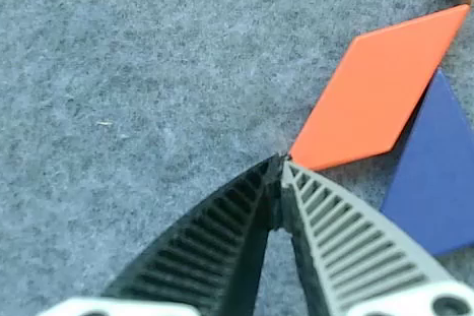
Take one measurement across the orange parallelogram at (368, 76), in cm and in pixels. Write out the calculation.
Actual size ≈ 2.5 cm
Opposite edges: (341, 61), (417, 103)
Size in pixels = √((417 - 341)² + (103 - 61)²) = 87 px
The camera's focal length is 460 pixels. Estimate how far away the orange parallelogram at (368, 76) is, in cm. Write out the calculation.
Distance from the camera = focal length · actual size / size in pixels = 460 · 2.5 / 87 = 13.2 cm
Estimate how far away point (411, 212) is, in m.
0.125
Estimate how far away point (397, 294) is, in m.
0.078
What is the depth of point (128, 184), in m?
0.153
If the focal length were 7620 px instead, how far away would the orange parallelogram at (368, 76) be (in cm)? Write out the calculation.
Distance from the camera = focal length · actual size / size in pixels = 7620 · 2.5 / 87 = 219.0 cm
